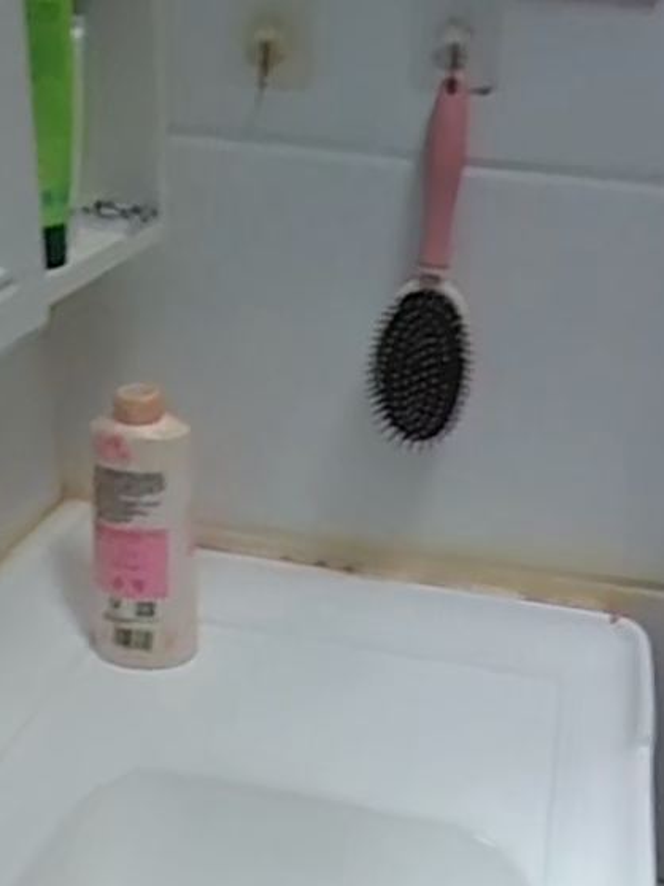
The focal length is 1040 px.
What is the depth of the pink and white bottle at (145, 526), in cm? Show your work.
Edges: (143, 384), (146, 669)
Real span across the line of sight ≈ 18.9 cm
Span in pixels = √((146 − 143)² + (669 − 384)²) = 285 px
Depth = focal length × real span / span in pixels = 1040 × 18.9 / 285 = 69.0 cm
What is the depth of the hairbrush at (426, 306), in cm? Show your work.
Edges: (444, 79), (442, 436)
Real span across the line of sight ≈ 22.3 cm
Span in pixels = √((444 − 442)² + (436 − 79)²) = 357 px
Depth = focal length × real span / span in pixels = 1040 × 22.3 / 357 = 65.0 cm
